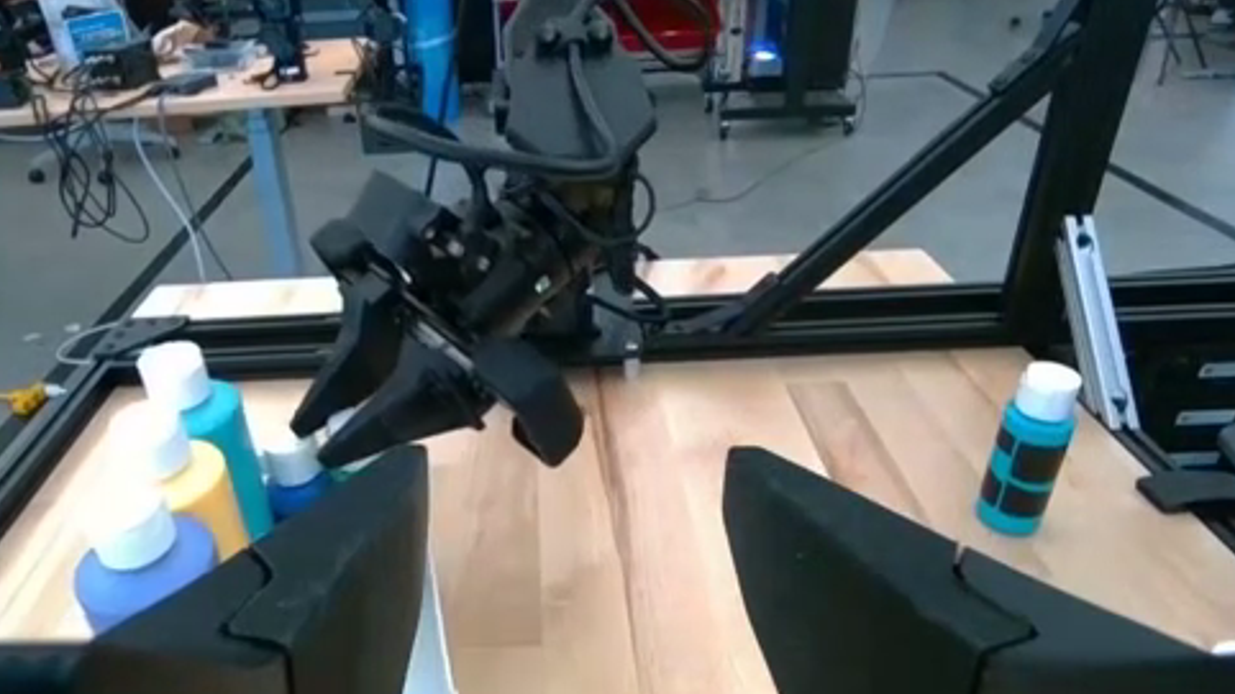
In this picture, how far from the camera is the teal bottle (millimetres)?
About 449 mm.
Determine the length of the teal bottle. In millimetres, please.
About 101 mm.
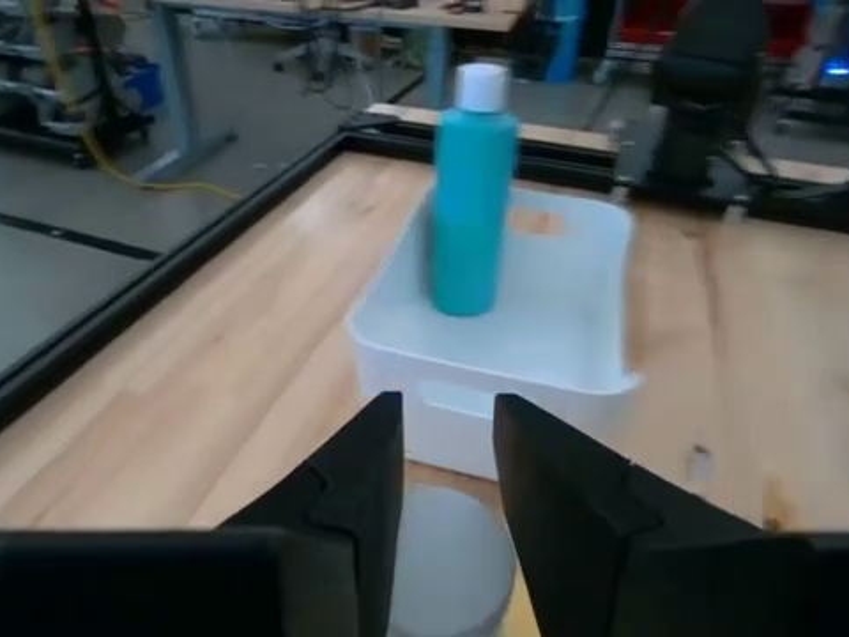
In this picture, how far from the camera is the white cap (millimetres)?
About 91 mm.
